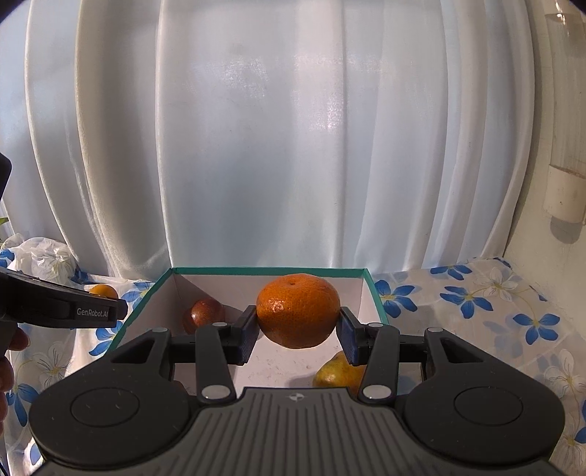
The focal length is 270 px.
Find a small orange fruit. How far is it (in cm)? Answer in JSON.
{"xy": [297, 308], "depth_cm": 11.9}
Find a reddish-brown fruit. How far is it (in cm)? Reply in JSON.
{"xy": [206, 311], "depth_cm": 34.7}
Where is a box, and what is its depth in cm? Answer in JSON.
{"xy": [273, 365], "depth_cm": 33.7}
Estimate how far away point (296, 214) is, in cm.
45.4
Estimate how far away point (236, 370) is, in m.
0.330
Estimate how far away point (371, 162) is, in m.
0.410
